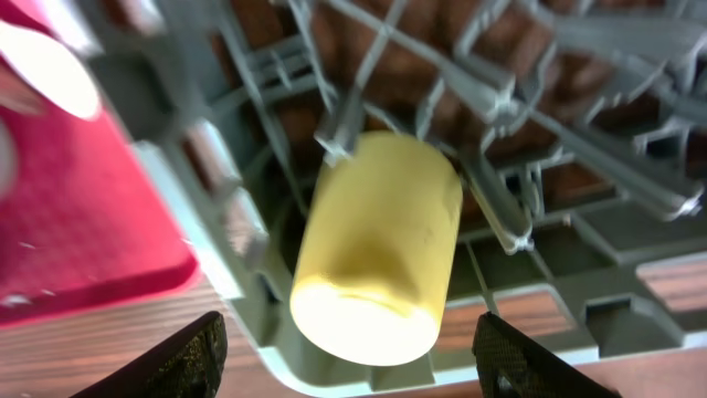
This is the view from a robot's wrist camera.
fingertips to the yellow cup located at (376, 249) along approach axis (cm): 4.4
